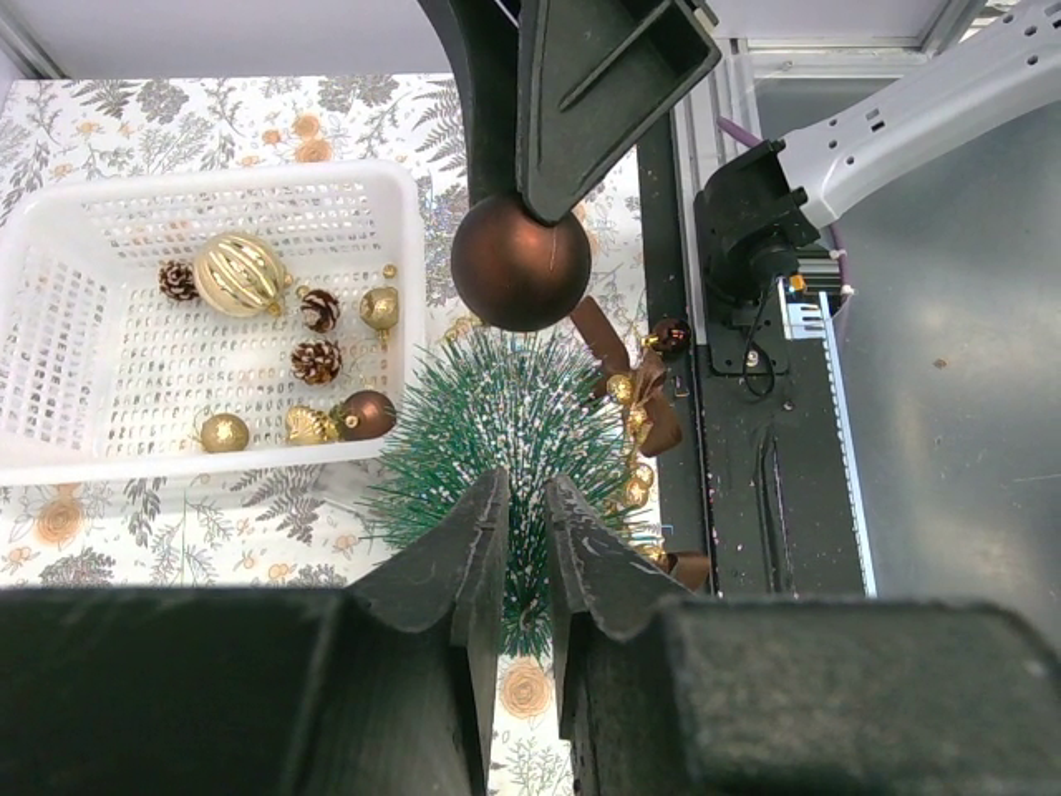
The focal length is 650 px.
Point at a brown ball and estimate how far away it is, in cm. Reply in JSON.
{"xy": [521, 269], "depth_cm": 20.0}
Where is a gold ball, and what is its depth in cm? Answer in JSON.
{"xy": [226, 435], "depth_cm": 54.3}
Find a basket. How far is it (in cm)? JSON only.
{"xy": [116, 372], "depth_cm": 60.3}
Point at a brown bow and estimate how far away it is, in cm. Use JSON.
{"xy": [594, 327], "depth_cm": 39.3}
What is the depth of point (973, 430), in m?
0.569
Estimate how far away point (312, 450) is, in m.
0.466
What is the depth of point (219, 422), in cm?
54.5
